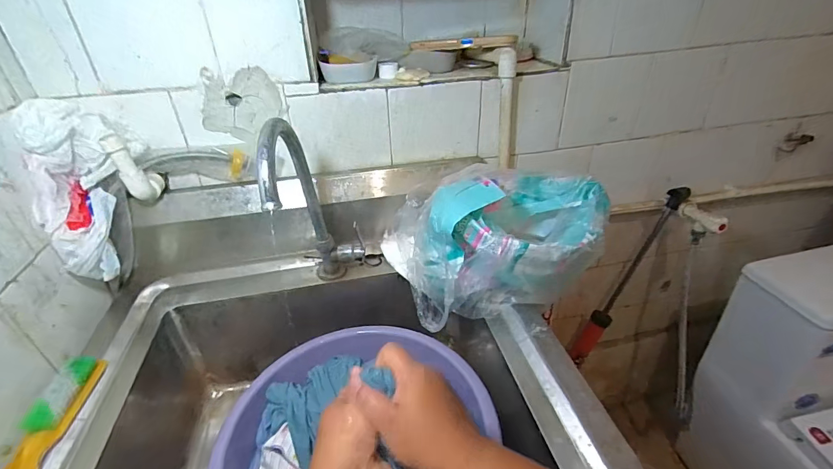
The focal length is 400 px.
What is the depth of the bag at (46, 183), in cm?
51.2
